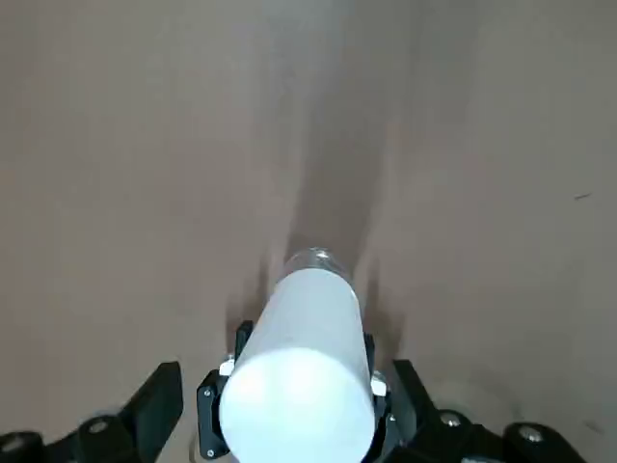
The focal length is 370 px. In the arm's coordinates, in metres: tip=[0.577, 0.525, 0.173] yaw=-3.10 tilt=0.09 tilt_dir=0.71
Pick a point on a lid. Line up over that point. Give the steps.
Lid: at (299, 385)
Where the gripper would land: (289, 363)
Error right in the picture: about 0.006 m
Error up in the picture: about 0.004 m
Picture right, in the arm's axes = (cos(yaw), sin(yaw)) = (cos(-3.10), sin(-3.10)) = (-0.999, -0.042)
Picture up, in the arm's axes = (-sin(yaw), cos(yaw)) = (0.042, -0.999)
Move = error right * picture right + error up * picture up = 0.006 * (-0.999, -0.042) + 0.004 * (0.042, -0.999) = (-0.006, -0.004) m
New position = tip + move = (0.577, 0.525) + (-0.006, -0.004) = (0.571, 0.521) m
Distance to move = sqrt((-0.006)^2 + (-0.004)^2) = 0.007 m
Lined up already (within 0.02 m)? 0.007 < 0.02, so yes
